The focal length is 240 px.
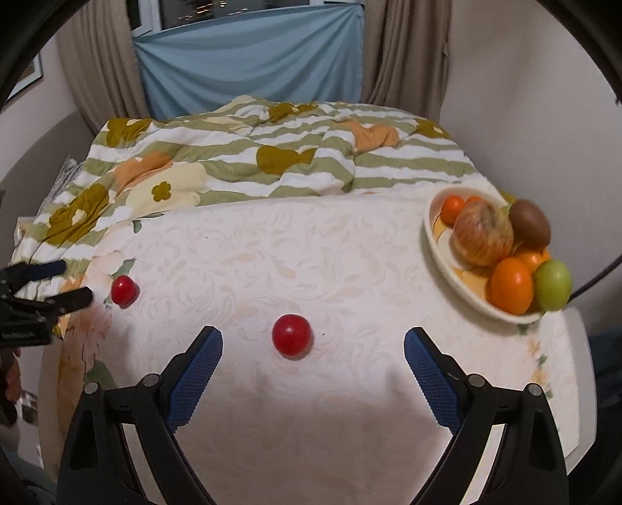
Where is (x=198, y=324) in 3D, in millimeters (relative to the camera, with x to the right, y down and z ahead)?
(-106, 56, 202)

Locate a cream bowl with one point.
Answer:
(437, 237)

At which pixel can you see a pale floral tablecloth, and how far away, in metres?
(311,249), 0.250 metres

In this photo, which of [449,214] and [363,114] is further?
[363,114]

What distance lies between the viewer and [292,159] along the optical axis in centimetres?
62.1

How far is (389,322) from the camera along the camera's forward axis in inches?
7.99

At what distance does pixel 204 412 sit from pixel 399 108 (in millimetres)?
1560

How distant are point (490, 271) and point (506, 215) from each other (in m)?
0.068

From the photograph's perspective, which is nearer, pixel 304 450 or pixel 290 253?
pixel 304 450

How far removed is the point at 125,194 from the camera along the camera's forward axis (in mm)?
582

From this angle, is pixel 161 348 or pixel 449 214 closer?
pixel 161 348

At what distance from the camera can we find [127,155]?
658mm

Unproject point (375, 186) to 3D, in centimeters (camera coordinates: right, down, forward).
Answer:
(17.2, -21.1, 59.9)

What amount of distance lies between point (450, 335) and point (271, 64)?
1484 millimetres

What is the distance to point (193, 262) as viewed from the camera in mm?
242

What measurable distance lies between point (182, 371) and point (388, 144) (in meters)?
0.881

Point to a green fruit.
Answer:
[552,284]

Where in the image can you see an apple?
(482,235)

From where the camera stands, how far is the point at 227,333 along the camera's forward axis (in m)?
0.198

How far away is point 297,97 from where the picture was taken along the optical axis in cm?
117.5

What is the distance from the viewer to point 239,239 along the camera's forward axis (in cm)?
26.0

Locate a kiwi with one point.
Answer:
[529,223]
